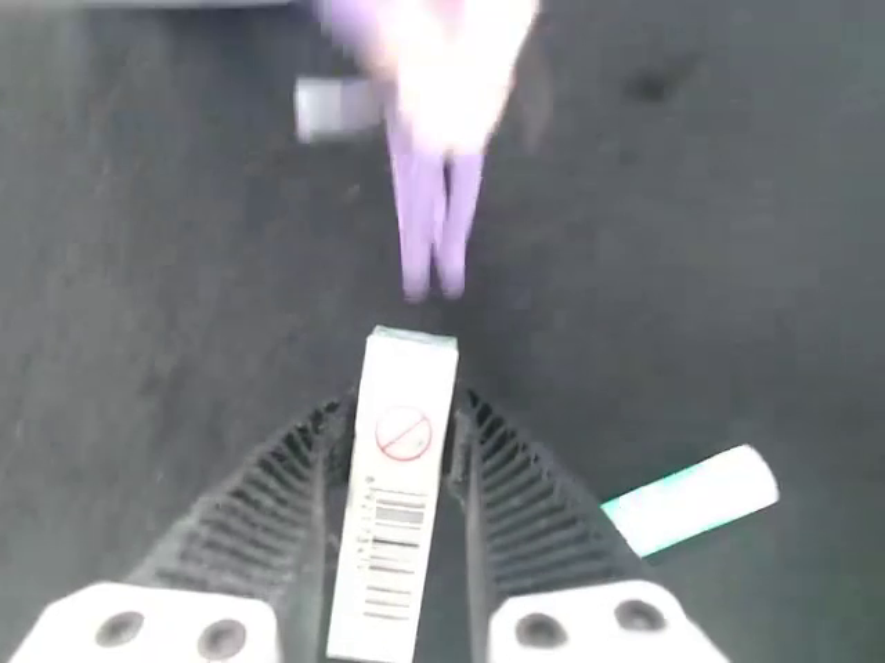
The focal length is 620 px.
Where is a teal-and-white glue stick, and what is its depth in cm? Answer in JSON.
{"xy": [693, 499], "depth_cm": 20.5}
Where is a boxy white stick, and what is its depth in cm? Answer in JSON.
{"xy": [394, 484], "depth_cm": 12.9}
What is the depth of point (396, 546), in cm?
13.0
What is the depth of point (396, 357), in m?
0.13
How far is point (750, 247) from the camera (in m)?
0.20
